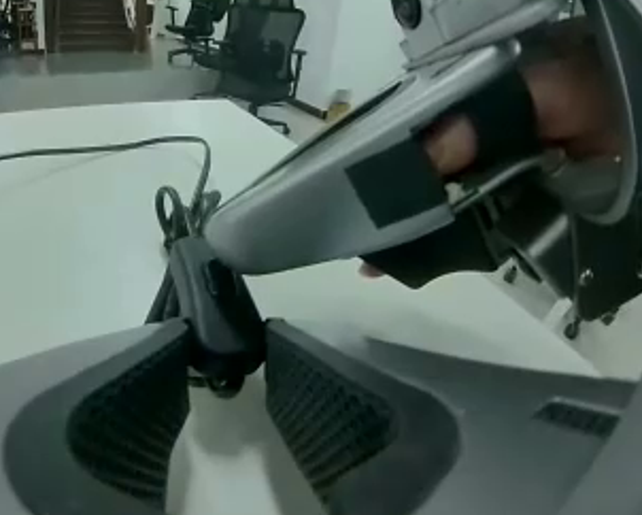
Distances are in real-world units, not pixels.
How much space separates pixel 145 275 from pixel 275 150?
0.204 meters

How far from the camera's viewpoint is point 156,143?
0.866 ft

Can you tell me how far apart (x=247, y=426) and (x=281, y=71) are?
249.7cm

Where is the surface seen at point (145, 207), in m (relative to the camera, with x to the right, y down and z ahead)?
(-0.119, -0.031, 0.198)

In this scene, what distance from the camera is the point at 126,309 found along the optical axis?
0.141 m

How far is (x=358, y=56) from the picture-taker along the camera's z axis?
2879mm

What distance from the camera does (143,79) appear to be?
253.4 centimetres

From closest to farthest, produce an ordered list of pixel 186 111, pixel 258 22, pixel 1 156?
pixel 1 156 < pixel 186 111 < pixel 258 22

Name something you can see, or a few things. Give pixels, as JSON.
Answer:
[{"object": "black switch block", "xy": [213, 294]}]

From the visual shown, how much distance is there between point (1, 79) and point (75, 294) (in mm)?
3493

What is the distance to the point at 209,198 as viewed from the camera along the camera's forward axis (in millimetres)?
172

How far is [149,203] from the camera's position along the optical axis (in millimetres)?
203

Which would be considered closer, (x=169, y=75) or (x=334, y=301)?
(x=334, y=301)

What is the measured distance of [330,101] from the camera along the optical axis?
9.827ft

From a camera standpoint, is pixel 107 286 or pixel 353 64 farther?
pixel 353 64

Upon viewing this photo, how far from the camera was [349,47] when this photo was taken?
2.750 meters

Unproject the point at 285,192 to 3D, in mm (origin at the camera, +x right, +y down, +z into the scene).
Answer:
(-10, -19, 92)

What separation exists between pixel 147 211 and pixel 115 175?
0.185 feet
